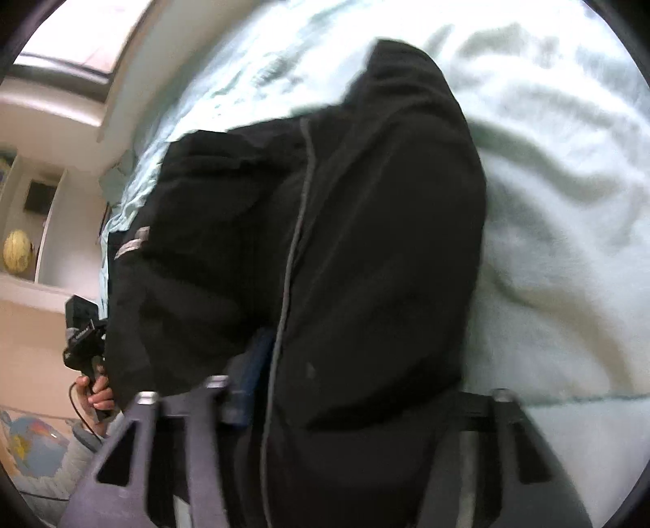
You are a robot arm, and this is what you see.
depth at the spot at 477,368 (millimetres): 93
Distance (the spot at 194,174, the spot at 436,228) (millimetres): 137
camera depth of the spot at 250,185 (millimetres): 141
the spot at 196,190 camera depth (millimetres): 131
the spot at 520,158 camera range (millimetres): 78
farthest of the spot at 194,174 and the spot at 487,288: spot at 194,174
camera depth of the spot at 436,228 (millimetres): 77
